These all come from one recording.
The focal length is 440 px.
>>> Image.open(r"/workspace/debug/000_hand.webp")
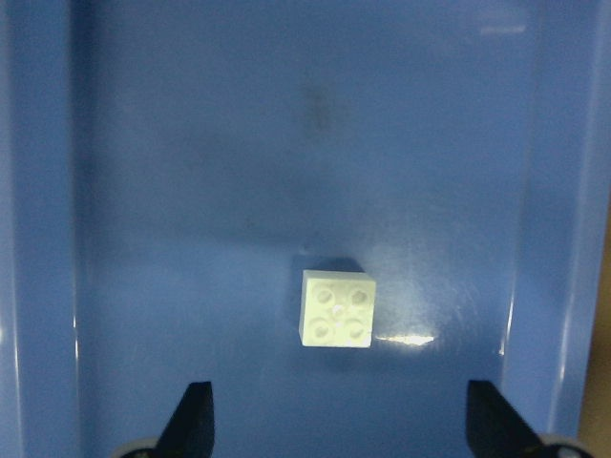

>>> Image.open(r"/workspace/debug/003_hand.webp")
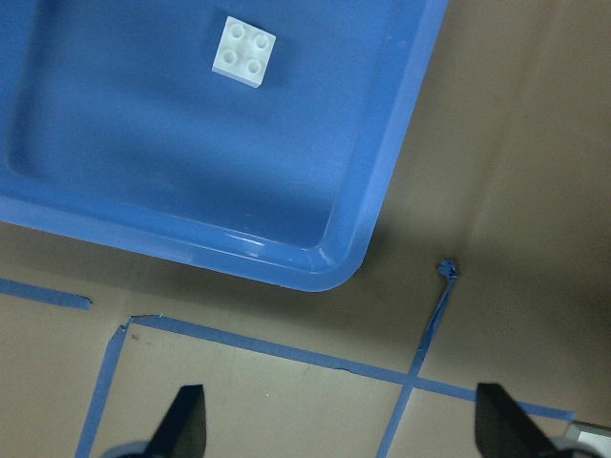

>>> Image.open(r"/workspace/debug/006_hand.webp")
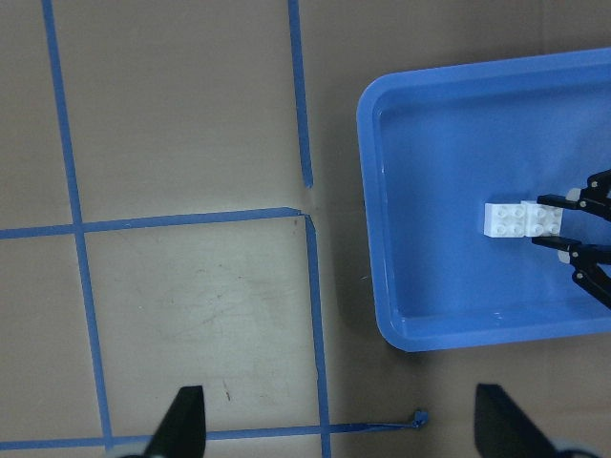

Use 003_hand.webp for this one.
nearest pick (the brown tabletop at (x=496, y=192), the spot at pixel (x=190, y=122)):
The spot at pixel (x=190, y=122)
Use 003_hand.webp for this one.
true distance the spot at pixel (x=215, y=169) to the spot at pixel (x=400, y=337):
20.3cm
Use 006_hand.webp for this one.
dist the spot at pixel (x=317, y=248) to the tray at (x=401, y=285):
9.5cm
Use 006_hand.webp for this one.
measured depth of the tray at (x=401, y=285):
45.7cm
